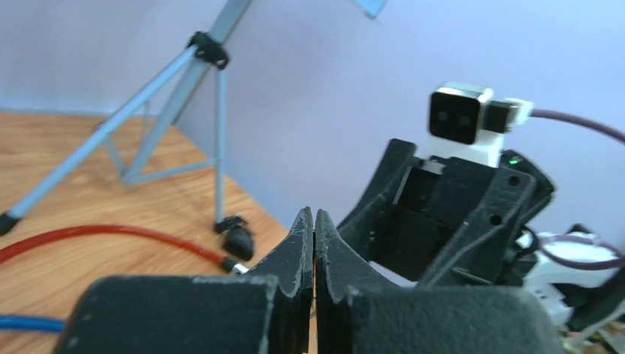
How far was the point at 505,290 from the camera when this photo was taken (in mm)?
34

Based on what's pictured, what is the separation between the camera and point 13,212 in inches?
14.12

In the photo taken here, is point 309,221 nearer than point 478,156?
Yes

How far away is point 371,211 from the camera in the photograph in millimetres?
225

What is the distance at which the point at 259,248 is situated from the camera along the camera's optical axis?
0.659 meters

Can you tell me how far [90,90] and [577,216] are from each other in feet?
3.367

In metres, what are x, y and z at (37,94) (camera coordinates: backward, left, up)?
(-0.556, 0.470, 0.141)

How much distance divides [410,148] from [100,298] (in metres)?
0.245

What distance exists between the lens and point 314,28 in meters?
0.761

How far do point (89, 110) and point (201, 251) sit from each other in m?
0.394

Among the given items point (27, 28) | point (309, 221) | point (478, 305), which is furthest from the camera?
point (27, 28)

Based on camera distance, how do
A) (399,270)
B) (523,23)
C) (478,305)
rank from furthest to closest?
(523,23) → (399,270) → (478,305)

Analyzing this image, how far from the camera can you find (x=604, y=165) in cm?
64.0

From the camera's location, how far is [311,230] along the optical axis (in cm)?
11.5

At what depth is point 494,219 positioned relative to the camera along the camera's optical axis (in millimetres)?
203

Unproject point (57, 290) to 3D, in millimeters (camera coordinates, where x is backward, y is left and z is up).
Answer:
(-353, 278, -123)

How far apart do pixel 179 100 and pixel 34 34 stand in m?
0.248

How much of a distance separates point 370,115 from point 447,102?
0.509m

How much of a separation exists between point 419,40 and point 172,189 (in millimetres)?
605

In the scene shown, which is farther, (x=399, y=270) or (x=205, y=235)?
(x=205, y=235)

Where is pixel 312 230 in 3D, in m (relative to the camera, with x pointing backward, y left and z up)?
(-0.115, 0.000, -0.019)

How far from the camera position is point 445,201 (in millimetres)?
242
